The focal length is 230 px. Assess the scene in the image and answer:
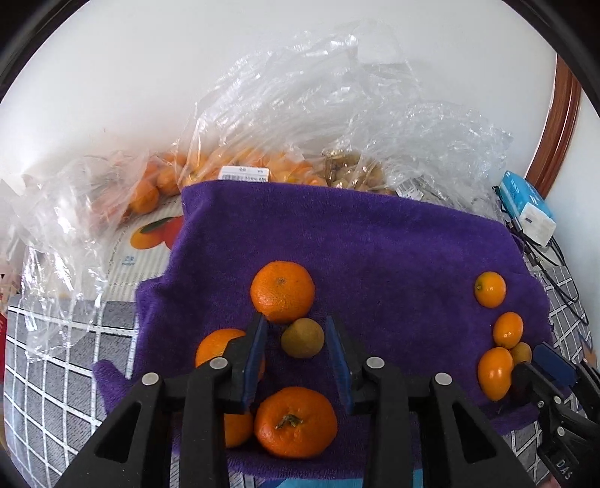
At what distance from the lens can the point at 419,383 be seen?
65 mm

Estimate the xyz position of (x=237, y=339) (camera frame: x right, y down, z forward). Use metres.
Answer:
(-0.024, 0.033, 0.090)

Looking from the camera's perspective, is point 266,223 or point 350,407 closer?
point 350,407

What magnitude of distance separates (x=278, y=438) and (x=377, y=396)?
2.18 inches

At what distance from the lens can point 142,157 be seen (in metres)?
0.20

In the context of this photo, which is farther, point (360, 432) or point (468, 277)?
point (468, 277)

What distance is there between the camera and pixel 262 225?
19.5 cm

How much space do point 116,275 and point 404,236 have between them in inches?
10.91

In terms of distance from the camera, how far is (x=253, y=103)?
0.686ft

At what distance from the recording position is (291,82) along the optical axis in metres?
0.19

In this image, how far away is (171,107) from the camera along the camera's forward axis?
229 mm

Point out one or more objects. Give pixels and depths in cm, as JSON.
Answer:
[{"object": "large mandarin", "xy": [282, 291], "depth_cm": 13.6}, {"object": "purple towel", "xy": [375, 255], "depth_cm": 19.1}, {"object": "small brownish fruit", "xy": [302, 337], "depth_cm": 12.9}]

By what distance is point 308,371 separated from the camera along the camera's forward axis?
13.2 cm

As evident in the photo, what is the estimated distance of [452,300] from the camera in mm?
165

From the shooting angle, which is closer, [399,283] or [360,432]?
[360,432]

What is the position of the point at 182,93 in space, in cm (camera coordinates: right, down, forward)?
(-15.0, -22.1, 21.8)

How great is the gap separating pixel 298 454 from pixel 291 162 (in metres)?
0.23

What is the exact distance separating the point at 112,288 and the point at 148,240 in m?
0.07
